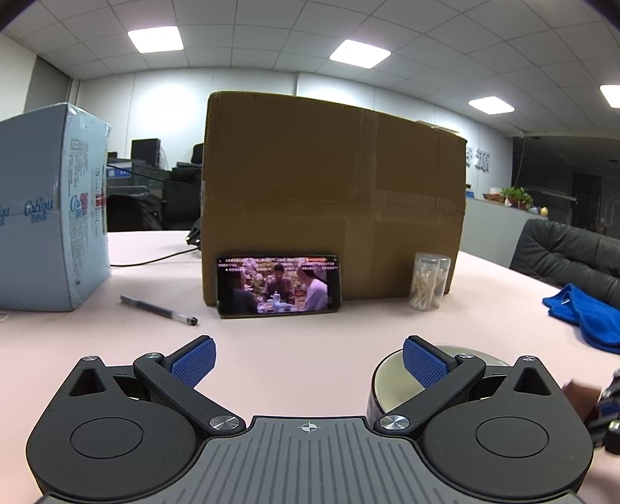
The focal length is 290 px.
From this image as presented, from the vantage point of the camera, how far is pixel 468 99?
3527 millimetres

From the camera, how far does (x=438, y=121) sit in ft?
13.906

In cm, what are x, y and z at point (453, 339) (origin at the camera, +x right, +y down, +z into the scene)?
(17.9, 8.9, 32.4)

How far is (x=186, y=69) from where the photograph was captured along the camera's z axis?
314.2cm

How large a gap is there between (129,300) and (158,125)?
4.012m

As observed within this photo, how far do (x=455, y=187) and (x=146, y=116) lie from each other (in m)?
4.242

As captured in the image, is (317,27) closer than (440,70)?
Yes

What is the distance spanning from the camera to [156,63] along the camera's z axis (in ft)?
9.184

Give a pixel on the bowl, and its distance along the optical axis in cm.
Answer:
(391, 384), 16.2 cm

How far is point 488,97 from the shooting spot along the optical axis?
3.150 m

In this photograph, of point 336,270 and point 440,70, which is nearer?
point 336,270

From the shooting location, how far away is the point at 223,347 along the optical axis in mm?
281

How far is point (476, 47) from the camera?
1.993m

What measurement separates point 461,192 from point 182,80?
4278mm

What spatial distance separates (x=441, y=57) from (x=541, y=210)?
2675 mm

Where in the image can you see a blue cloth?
(584,314)

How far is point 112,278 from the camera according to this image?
429 millimetres

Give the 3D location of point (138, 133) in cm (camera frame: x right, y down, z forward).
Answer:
(-240.8, -188.6, 320.9)

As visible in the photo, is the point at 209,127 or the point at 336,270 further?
the point at 336,270
